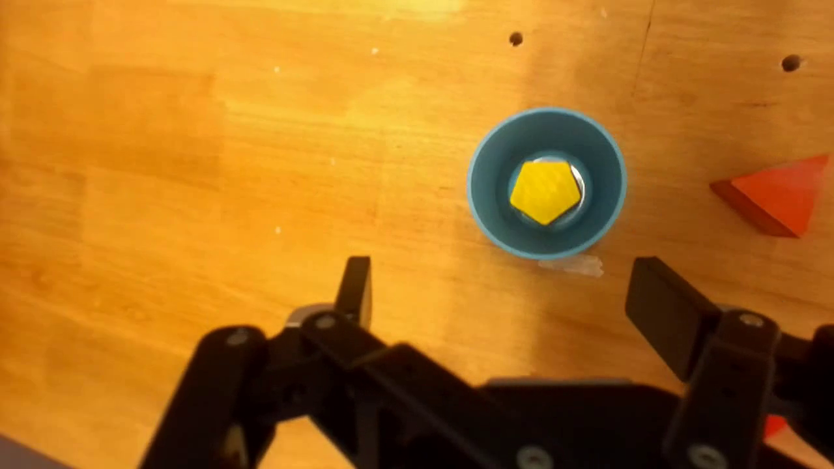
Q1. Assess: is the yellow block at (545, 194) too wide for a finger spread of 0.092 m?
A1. No

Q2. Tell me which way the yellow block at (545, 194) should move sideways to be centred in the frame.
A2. Left

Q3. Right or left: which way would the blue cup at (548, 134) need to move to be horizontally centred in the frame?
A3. Left

